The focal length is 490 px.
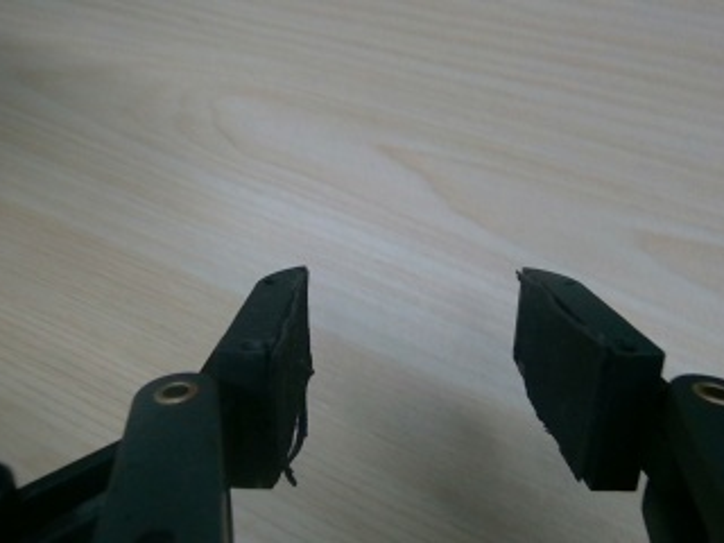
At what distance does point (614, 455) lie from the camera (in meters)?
0.07

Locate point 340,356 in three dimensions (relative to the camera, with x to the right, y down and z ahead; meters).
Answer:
(-0.006, 0.023, 0.133)

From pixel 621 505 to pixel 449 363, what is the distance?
5.0 cm

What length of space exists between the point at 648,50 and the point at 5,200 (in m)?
0.24

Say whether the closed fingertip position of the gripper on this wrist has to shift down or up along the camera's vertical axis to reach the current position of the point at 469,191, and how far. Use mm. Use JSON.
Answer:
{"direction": "up", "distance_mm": 33}

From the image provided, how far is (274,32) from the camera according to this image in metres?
0.21

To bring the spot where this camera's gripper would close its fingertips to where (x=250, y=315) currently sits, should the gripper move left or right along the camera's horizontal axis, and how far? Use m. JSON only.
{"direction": "left", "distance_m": 0.029}

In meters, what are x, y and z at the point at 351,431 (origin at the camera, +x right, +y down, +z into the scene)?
(-0.002, 0.040, 0.123)

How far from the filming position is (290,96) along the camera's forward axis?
187mm

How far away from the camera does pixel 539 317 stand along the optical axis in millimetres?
88

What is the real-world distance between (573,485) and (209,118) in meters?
0.17

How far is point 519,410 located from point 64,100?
0.20 meters

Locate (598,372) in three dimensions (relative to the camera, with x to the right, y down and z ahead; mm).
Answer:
(33, 14, 69)

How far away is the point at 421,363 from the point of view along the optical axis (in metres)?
0.13

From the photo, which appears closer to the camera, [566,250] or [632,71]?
[566,250]

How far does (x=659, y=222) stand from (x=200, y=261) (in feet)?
0.47

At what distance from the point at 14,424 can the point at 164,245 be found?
6.2 centimetres

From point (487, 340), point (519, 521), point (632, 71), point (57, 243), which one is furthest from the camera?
point (632, 71)

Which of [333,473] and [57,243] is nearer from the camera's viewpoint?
[333,473]

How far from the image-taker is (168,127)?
18.3 centimetres

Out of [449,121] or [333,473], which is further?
[449,121]

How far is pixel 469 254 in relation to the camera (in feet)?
0.48

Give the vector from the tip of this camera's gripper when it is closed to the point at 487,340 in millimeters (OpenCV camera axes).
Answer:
(23, 12, 21)

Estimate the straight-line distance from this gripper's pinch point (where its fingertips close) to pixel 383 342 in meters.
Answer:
0.03

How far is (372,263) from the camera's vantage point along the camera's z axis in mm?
148

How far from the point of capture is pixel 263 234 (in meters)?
0.15

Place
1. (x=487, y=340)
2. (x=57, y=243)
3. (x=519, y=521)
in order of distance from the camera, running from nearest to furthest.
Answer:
(x=519, y=521), (x=487, y=340), (x=57, y=243)
